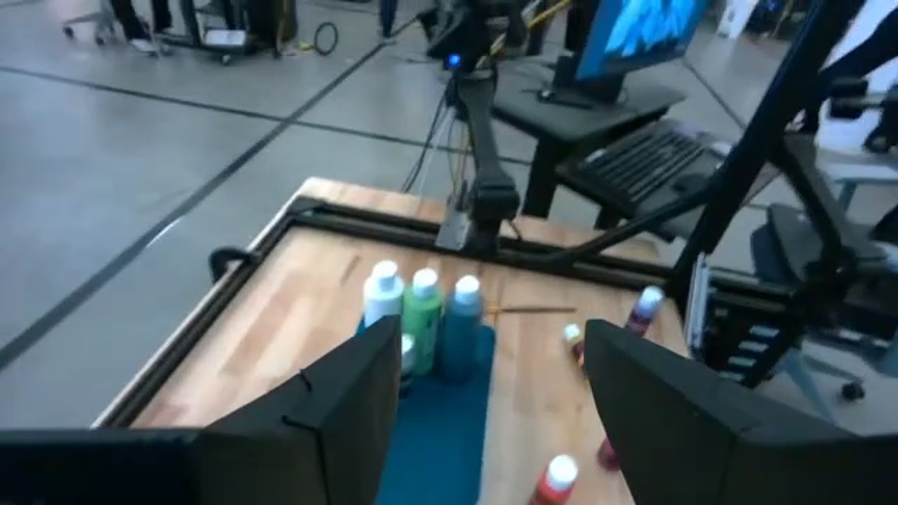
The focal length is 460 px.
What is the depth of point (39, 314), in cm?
172.4
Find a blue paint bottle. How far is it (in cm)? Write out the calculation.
Pixel: (463, 320)
Edges: (442, 325), (481, 332)
Apparent size = sqrt((481 - 442)^2 + (332 - 325)^2) = 40 px
Real size: about 5.3 cm
Depth = focal length * real size / apparent size = 460 * 5.3 / 40 = 61.0 cm
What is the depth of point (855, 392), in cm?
167.2
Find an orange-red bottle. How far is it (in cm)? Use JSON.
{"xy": [563, 483], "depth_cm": 46.2}
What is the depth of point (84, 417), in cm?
142.9
